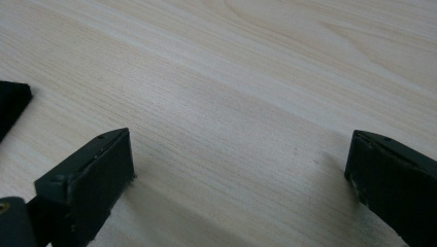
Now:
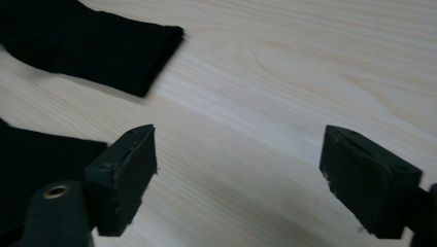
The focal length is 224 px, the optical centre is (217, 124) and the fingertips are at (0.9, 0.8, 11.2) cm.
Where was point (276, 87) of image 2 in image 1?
[251, 33]
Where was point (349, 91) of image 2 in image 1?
[330, 38]
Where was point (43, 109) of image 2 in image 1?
out of view
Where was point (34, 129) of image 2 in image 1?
out of view
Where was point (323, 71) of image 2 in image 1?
[301, 18]
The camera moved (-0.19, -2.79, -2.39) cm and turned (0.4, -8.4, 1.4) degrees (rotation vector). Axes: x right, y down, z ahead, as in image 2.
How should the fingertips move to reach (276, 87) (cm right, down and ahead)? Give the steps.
Match in image 1: (251, 33)
Lens distortion: small
With the camera's turn undone = (251, 33) rotated by (-0.4, 8.4, -1.4) degrees = (283, 31)
Shift in y = 31 − 87 = -56 px
Pixels from centre = 31 − 124 = -93 px
Depth = (focal length × move down − pixels from centre × move ahead) / shift = (224 × (-2.79) − (-93) × (-2.39)) / (-56) = (-624.96 − 222.27) / (-56) = -847.23 / (-56) = 15.1 cm
Right of the camera = (x − centre x) × depth / focal length = (276 − 217) × 15.1 / 224 = 4.0 cm
Down from the camera = (y − centre y) × depth / focal length = (87 − 124) × 15.1 / 224 = -2.5 cm
Offset = (right, down, depth) − fingertips = (4.0, -2.5, 15.1) − (0.9, 0.8, 11.2) = (3.1, -3.3, 3.9) cm
Would closing now pinch that exact spot? no
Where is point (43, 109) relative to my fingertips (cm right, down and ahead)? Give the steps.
Match in image 1: out of view, so can't triangulate
Estimated depth ≈ 18.1 cm
Right of the camera = (x − centre x) × depth / focal length = (43 − 217) × 18.1 / 224 = -14.1 cm
Down from the camera = (y − centre y) × depth / focal length = (109 − 124) × 18.1 / 224 = -1.2 cm
Offset = (right, down, depth) − fingertips = (-14.1, -1.2, 18.1) − (0.9, 0.8, 11.2) = (-15.0, -2.0, 6.9) cm
Would closing now pinch that exact spot? no
